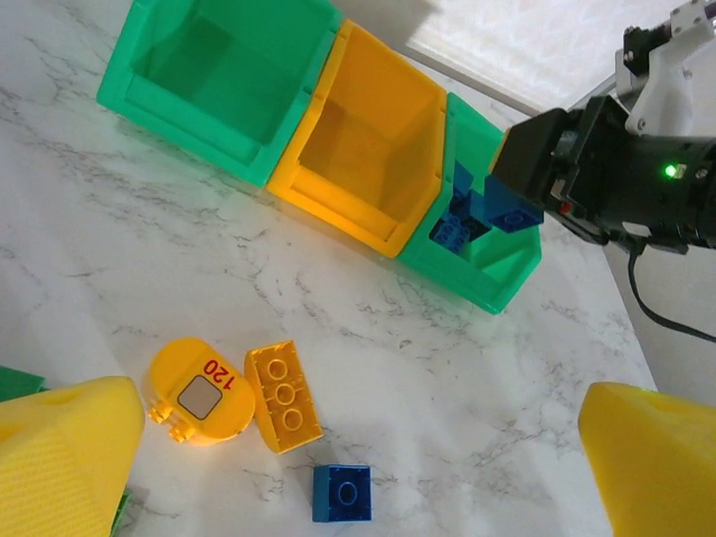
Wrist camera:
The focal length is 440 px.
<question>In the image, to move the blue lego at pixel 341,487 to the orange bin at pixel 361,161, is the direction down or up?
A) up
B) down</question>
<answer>A</answer>
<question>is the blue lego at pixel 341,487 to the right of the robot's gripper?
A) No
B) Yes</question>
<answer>A</answer>
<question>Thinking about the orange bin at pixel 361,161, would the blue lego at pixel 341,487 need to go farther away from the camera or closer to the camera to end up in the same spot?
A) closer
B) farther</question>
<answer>B</answer>
